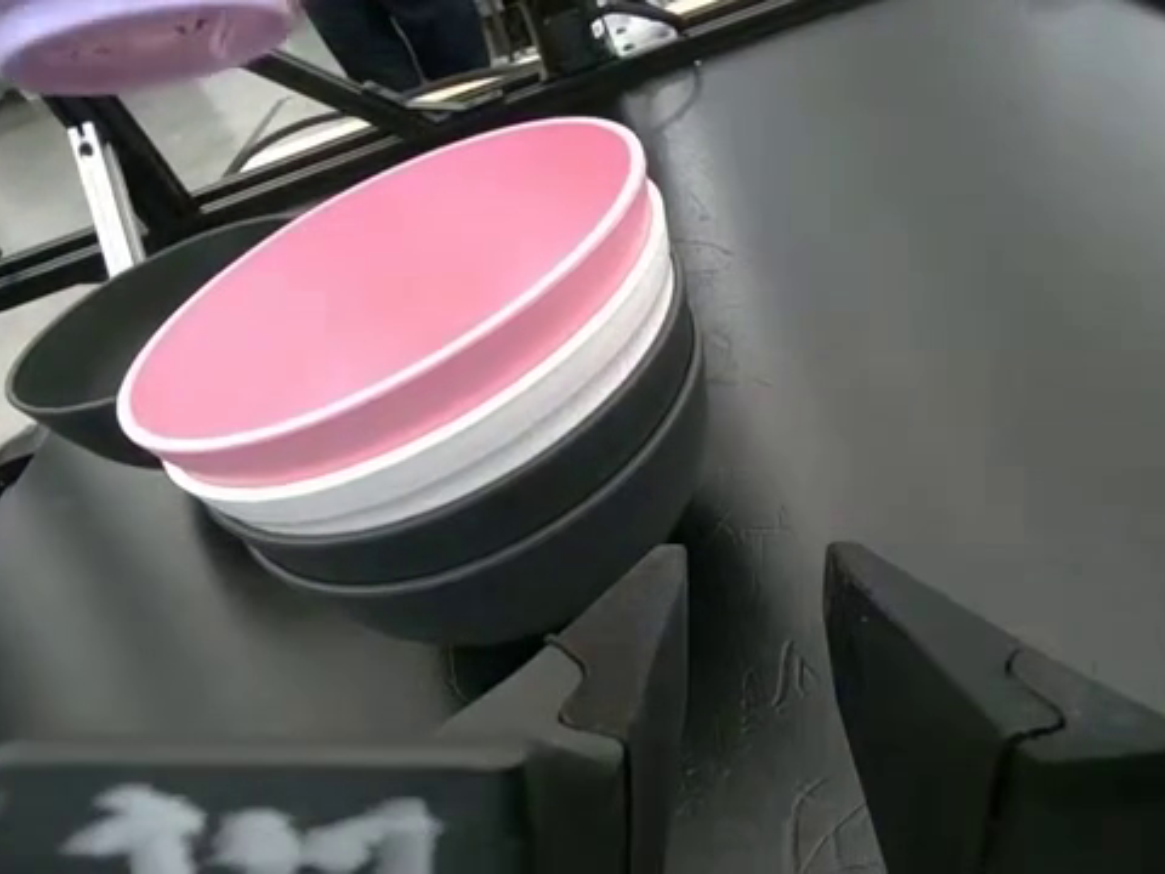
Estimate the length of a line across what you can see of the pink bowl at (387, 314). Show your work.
Actual span ≈ 13.1 cm
Opposite edges: (134, 438), (644, 183)
Span in the image = √((644 - 134)² + (438 - 183)²) = 570 px
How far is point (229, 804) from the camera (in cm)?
3.5
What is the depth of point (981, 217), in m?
0.36
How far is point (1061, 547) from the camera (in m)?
0.23
